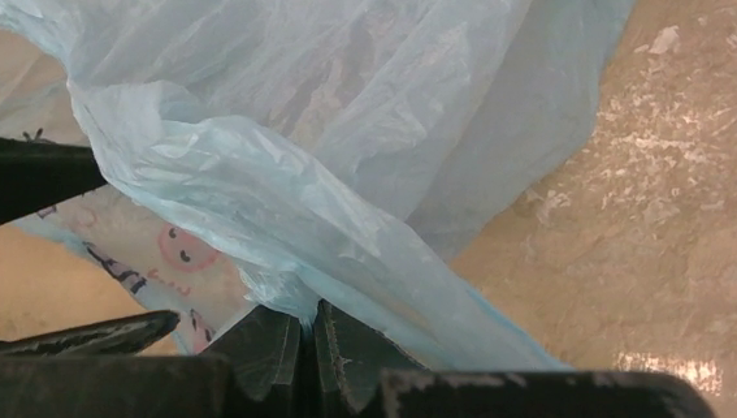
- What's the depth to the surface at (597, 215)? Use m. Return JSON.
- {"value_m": 0.308}
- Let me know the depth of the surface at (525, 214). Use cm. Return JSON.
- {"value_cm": 31.7}
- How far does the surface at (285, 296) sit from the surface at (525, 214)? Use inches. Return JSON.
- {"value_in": 9.1}
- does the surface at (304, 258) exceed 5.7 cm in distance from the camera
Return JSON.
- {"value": true}
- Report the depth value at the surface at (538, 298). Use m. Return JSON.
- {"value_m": 0.318}
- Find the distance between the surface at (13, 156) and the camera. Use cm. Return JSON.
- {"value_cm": 18.6}
